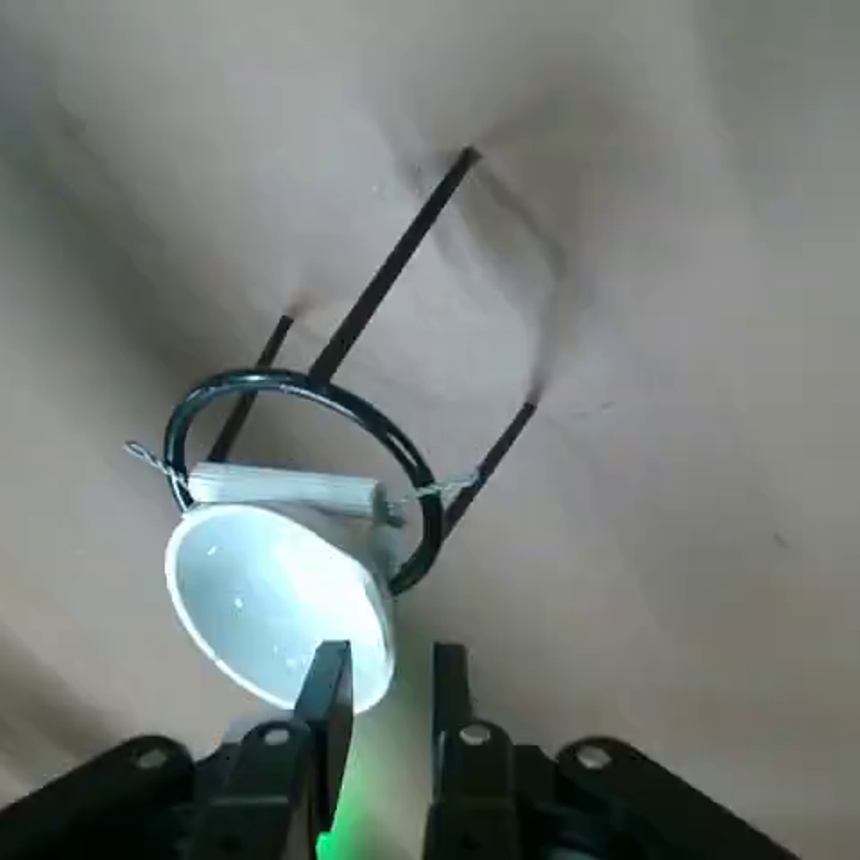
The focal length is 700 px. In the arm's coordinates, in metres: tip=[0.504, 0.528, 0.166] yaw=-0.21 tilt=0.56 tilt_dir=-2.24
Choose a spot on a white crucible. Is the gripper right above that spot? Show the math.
White crucible: at (276, 615)
Spot straight below the gripper: (439, 553)
Error right in the image ≈ -0.038 m
Error up in the image ≈ -0.011 m
Image right, in the arm's axes = (cos(yaw), sin(yaw)) = (cos(-0.21), sin(-0.21)) = (0.978, -0.208)
Image up, in the arm's axes = (-sin(yaw), cos(yaw)) = (0.208, 0.978)
Move = error right × image right + error up × image up = -0.038 × (0.978, -0.208) + (-0.011) × (0.208, 0.978) = (-0.039, -0.003) m
Goal = tip + move = (0.504, 0.528) + (-0.039, -0.003) = (0.465, 0.525) m
Distance to move = √((-0.039)² + (-0.003)²) = 0.039 m
Lined up (within 0.02 m)? 0.039 ≥ 0.02, so no
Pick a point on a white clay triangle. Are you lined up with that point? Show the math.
White clay triangle: at (289, 486)
Spot straight below the gripper: (439, 553)
Error right in the image ≈ -0.035 m
Error up in the image ≈ 0.024 m
Image right, in the arm's axes = (cos(yaw), sin(yaw)) = (cos(-0.21), sin(-0.21)) = (0.978, -0.208)
Image up, in the arm's axes = (-sin(yaw), cos(yaw)) = (0.208, 0.978)
Move = error right × image right + error up × image up = -0.035 × (0.978, -0.208) + 0.024 × (0.208, 0.978) = (-0.029, 0.031) m
Goal = tip + move = (0.504, 0.528) + (-0.029, 0.031) = (0.475, 0.559) m
Distance to move = √((-0.029)² + 0.031²) = 0.042 m
Lined up (within 0.02 m)? 0.042 ≥ 0.02, so no
